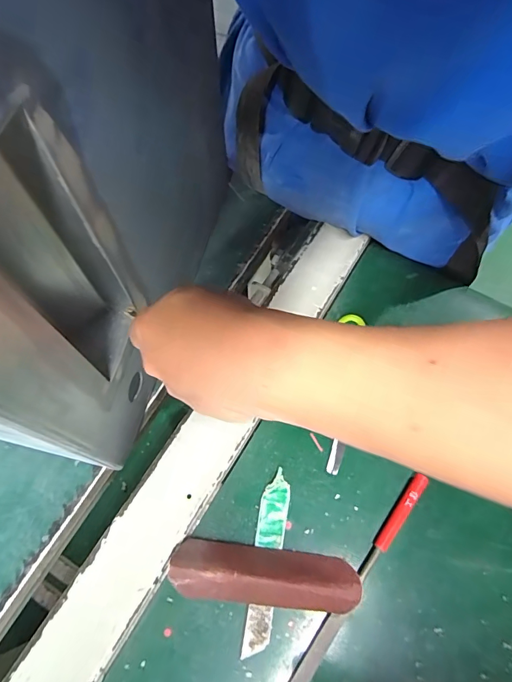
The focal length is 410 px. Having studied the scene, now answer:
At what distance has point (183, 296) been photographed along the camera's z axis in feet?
0.642

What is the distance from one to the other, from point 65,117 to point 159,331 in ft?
0.314

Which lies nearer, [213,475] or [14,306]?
[14,306]

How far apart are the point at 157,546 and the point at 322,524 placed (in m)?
0.116

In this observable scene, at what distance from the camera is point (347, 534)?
0.944 ft

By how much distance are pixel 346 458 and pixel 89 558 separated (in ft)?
0.632

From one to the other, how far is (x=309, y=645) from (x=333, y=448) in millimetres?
126

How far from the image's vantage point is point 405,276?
1.250 feet

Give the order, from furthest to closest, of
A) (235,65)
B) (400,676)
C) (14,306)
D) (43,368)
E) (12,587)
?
(235,65) > (12,587) > (400,676) > (43,368) > (14,306)

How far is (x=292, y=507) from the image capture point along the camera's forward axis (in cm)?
29.3

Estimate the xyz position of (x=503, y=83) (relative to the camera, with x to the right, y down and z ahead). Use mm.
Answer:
(114, -119, 187)

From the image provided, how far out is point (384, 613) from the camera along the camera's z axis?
271 millimetres

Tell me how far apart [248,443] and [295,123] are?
25.1 centimetres

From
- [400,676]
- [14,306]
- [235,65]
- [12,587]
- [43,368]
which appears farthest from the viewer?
[235,65]

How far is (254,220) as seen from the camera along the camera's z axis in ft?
1.342

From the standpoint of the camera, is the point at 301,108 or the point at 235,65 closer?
the point at 301,108

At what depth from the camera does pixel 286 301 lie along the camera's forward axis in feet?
1.162

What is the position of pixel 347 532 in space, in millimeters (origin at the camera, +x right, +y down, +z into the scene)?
(65, 136, 288)

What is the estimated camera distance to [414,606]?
0.891 ft

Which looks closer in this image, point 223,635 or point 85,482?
point 223,635

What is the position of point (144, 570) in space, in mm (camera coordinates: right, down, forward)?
(-75, 153, 271)

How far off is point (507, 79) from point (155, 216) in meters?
0.250

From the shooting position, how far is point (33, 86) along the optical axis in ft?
0.464
